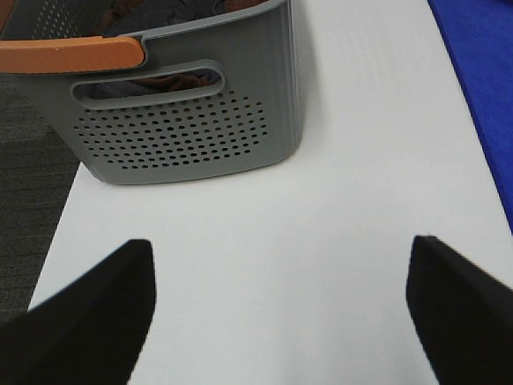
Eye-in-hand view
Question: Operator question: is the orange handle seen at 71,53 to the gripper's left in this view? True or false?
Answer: true

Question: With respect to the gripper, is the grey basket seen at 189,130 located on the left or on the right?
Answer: left

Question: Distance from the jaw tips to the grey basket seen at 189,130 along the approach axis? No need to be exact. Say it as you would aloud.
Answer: eleven inches

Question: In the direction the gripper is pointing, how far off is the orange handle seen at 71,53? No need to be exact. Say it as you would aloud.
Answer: eight inches

